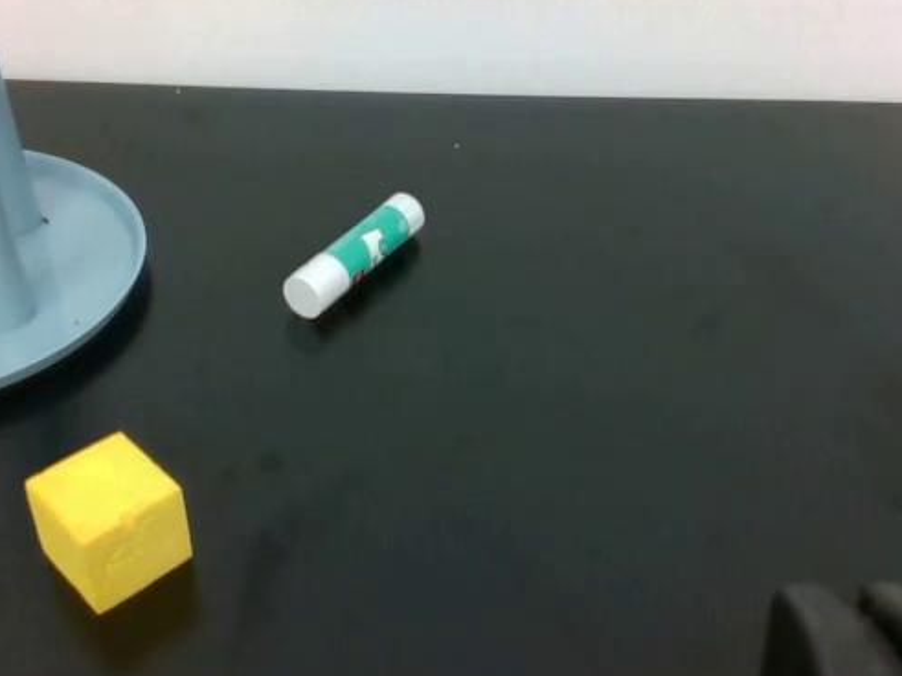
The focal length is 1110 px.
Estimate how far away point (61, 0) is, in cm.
62.2
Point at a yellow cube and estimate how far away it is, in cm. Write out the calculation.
Position in the image: (107, 518)
Edges: (71, 454), (152, 583)
Apparent size = √((152 - 71)² + (583 - 454)²) = 152 px
Physical size ≈ 4.9 cm
Distance = focal length · physical size / apparent size = 1110 · 4.9 / 152 = 35.8 cm
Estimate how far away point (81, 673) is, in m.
0.333
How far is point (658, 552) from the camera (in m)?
0.373
